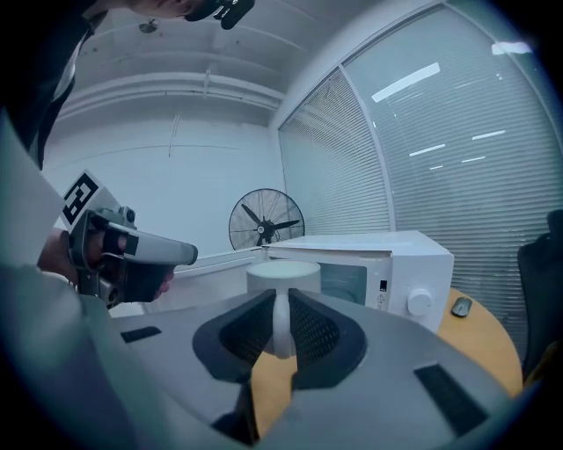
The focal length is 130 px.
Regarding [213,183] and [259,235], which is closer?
[259,235]

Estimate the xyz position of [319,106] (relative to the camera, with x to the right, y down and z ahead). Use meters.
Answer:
(0.347, -1.095, 0.968)

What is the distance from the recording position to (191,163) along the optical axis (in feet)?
4.307

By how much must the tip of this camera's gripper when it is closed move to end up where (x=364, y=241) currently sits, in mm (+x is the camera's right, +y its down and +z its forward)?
(207, -13, 186)

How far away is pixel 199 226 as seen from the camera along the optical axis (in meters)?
1.329

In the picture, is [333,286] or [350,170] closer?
[333,286]

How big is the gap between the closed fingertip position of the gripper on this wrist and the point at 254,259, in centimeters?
29.1

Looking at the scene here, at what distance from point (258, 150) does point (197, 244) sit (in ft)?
4.722

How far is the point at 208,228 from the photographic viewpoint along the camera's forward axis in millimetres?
1370

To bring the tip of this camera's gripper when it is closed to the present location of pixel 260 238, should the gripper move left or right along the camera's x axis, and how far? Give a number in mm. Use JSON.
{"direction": "left", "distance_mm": 198}

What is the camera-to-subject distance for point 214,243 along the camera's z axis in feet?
4.551

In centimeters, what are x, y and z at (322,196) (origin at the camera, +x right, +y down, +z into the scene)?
(34.4, -24.3, 110.1)

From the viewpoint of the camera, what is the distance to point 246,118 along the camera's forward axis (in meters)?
1.658

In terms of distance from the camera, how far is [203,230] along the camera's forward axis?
4.425ft

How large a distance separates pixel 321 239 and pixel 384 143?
749 mm

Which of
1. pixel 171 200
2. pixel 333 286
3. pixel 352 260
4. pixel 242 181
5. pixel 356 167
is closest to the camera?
pixel 352 260

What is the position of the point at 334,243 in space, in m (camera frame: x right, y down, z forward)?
(0.135, 0.047, 0.327)

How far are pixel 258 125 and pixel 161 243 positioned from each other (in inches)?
88.49

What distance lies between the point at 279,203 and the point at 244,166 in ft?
2.653

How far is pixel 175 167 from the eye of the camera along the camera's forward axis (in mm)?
1223

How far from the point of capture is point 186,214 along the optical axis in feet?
4.172

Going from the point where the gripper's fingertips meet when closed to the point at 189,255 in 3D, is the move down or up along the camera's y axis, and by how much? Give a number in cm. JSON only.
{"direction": "up", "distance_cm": 2.0}

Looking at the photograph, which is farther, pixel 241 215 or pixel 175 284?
pixel 241 215

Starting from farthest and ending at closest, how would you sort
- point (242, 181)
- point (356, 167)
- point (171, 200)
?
point (242, 181) > point (171, 200) > point (356, 167)

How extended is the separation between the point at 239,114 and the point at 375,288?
241.0 centimetres

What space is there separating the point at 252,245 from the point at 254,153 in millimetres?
1243

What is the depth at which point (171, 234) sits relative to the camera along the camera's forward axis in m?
1.183
